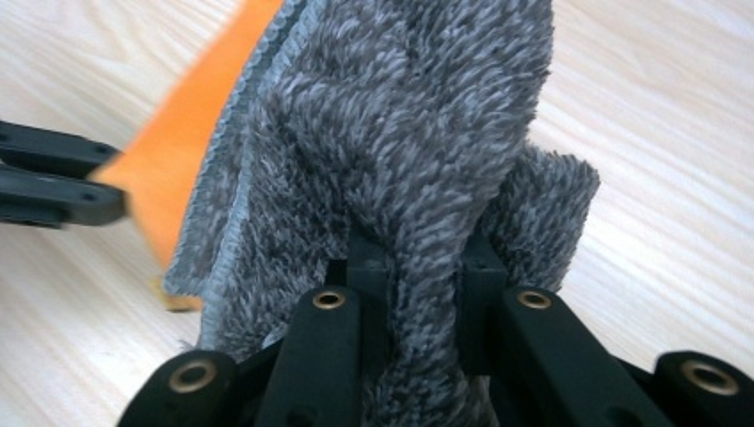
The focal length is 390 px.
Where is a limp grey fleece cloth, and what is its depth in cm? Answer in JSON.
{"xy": [377, 114], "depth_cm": 8.1}
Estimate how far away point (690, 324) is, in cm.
18.7
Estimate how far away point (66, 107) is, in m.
0.232
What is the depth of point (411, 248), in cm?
7.9
